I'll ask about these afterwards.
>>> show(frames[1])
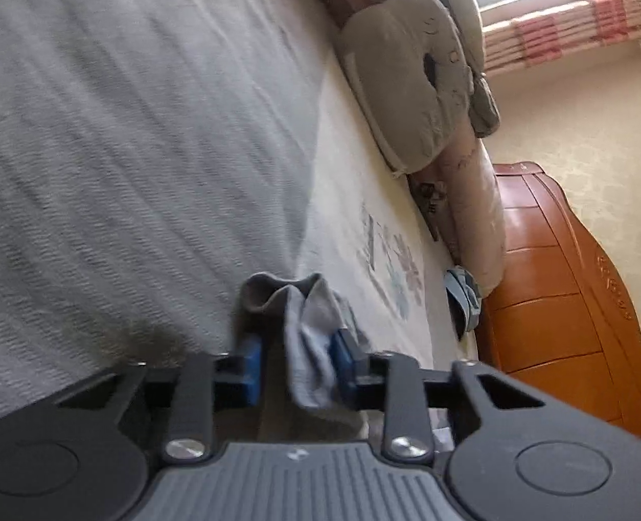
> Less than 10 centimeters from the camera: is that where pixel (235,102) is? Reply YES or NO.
NO.
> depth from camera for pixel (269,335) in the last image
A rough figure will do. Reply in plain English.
Pixel (269,335) in the last image has a depth from the camera of 14 centimeters.
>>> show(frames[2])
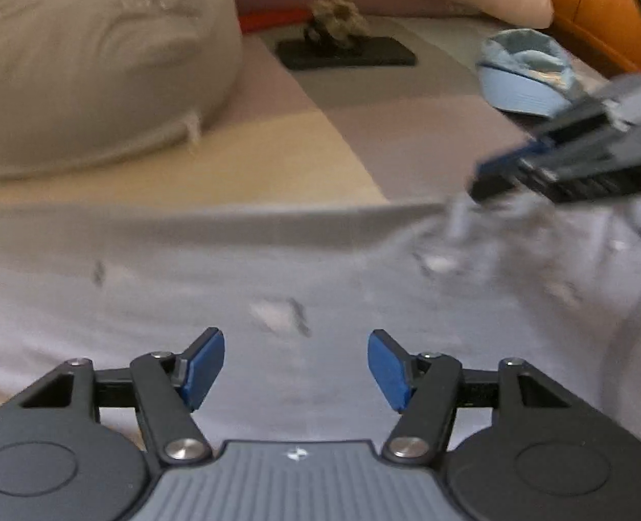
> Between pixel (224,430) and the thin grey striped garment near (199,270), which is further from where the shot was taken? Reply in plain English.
From the camera's viewpoint, the farther of the thin grey striped garment near (199,270) and pixel (224,430) is the thin grey striped garment near (199,270).
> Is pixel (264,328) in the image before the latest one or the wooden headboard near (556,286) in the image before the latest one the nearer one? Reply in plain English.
Looking at pixel (264,328) in the image before the latest one and the wooden headboard near (556,286) in the image before the latest one, what sits nearer the lens is pixel (264,328) in the image before the latest one.
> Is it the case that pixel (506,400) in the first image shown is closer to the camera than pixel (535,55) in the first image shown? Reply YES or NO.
YES.
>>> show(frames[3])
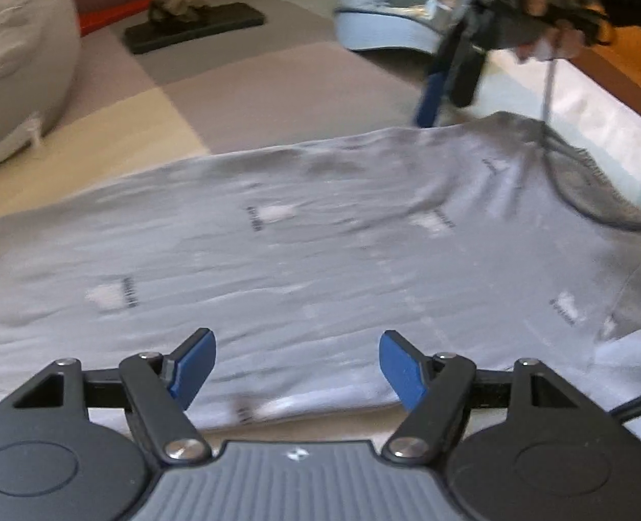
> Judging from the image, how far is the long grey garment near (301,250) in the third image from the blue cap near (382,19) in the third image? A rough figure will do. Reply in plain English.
As the crow flies, the long grey garment near (301,250) in the third image to the blue cap near (382,19) in the third image is 32 centimeters.
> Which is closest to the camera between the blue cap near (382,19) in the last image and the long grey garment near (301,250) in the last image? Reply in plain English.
Checking the blue cap near (382,19) in the last image against the long grey garment near (301,250) in the last image, the one with less depth is the long grey garment.
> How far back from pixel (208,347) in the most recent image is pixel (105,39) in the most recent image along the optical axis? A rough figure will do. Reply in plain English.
How much farther pixel (105,39) in the most recent image is than pixel (208,347) in the most recent image from the camera: 21 centimeters.
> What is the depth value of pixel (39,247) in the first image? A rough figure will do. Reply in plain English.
Pixel (39,247) in the first image has a depth from the camera of 8 centimeters.
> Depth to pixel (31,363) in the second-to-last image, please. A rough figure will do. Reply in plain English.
Along the camera's viewing axis, pixel (31,363) in the second-to-last image is 16 centimeters out.
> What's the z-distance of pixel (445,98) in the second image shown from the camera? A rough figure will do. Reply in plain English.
The camera sees pixel (445,98) in the second image shown at a depth of 36 centimeters.
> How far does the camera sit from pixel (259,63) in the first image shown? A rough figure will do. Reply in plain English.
Seen from the camera, pixel (259,63) in the first image shown lies at a depth of 23 centimeters.
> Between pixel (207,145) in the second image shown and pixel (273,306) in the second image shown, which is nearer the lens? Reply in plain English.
From the camera's viewpoint, the closer of pixel (273,306) in the second image shown and pixel (207,145) in the second image shown is pixel (273,306) in the second image shown.
